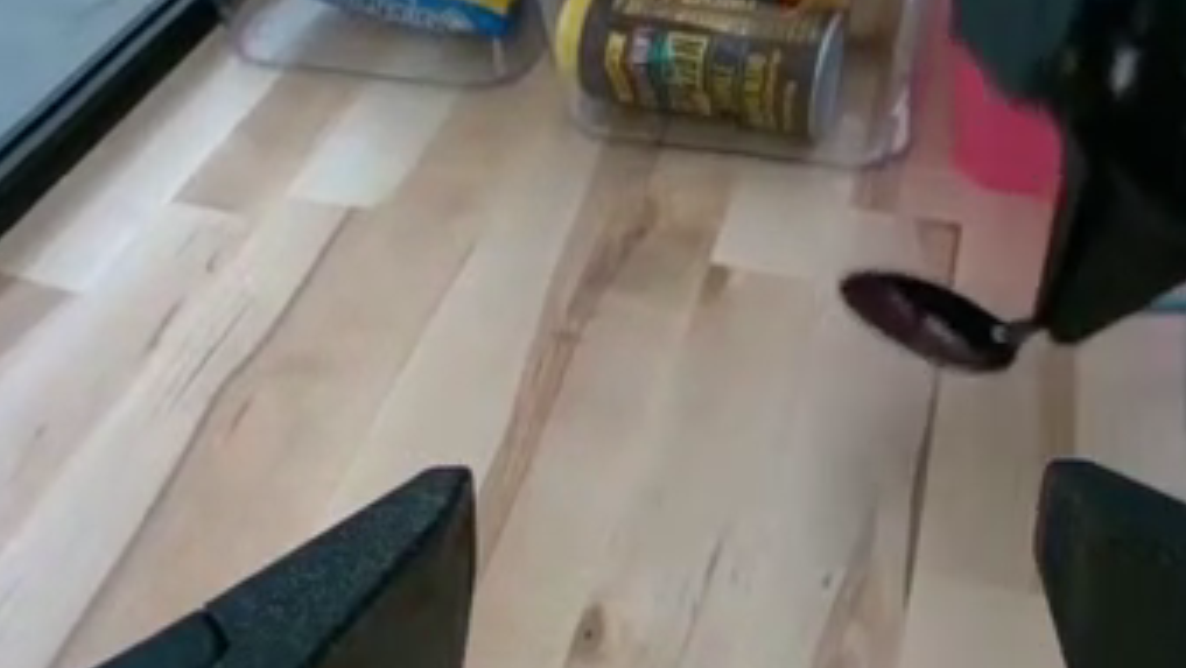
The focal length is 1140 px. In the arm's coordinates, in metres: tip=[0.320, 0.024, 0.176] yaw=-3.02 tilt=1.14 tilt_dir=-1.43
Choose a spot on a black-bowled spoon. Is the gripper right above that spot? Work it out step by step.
Black-bowled spoon: pixel (907, 306)
Going straight down, the gripper lands: below the image
Error right in the image ≈ 0.064 m
Error up in the image ≈ 0.201 m
Image right, in the arm's axes = (cos(yaw), sin(yaw)) = (cos(-3.02), sin(-3.02)) = (-0.993, -0.121)
Image up, in the arm's axes = (-sin(yaw), cos(yaw)) = (0.121, -0.993)
Move = error right · image right + error up · image up = 0.064 · (-0.993, -0.121) + 0.201 · (0.121, -0.993) = (-0.039, -0.207) m
Target = tip + move = (0.320, 0.024) + (-0.039, -0.207) = (0.281, -0.183) m
Distance to move = √((-0.039)² + (-0.207)²) = 0.211 m
Lined up (within 0.02 m)? 0.211 ≥ 0.02, so no
